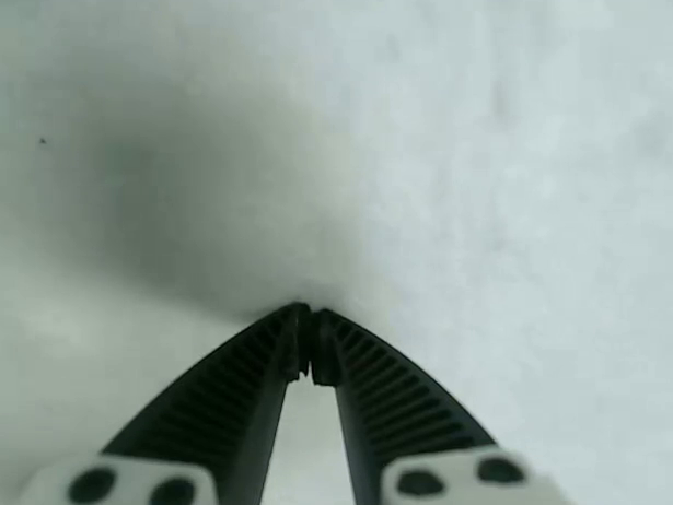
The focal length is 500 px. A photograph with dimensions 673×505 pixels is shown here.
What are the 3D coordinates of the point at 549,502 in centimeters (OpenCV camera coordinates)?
(3.1, 3.6, 7.2)

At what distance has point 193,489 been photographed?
0.073 metres

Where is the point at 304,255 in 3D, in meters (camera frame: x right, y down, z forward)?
(-0.009, 0.001, 0.140)

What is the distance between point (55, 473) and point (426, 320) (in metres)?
0.106

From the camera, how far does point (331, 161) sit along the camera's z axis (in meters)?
0.126

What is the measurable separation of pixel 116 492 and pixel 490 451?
2.22 inches

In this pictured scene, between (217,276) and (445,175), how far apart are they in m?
0.069

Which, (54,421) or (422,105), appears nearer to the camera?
(422,105)

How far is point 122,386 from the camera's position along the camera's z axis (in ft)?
0.531

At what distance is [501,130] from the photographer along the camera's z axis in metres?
0.123

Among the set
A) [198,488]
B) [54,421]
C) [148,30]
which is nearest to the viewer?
[198,488]

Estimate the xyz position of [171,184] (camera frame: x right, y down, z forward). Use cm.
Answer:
(-4.3, -1.8, 12.8)

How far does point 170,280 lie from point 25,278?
42 millimetres

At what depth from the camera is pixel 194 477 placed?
0.241 feet

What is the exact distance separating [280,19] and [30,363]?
132 millimetres

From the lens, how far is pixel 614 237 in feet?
0.450

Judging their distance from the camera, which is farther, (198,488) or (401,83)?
(401,83)

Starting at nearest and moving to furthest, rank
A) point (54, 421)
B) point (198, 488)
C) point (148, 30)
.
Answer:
1. point (198, 488)
2. point (148, 30)
3. point (54, 421)

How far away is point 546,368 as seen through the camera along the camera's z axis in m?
0.162

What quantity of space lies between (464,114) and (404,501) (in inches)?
3.44

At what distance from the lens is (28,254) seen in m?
0.140

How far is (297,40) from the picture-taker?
4.39 inches

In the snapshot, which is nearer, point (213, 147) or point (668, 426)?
point (213, 147)
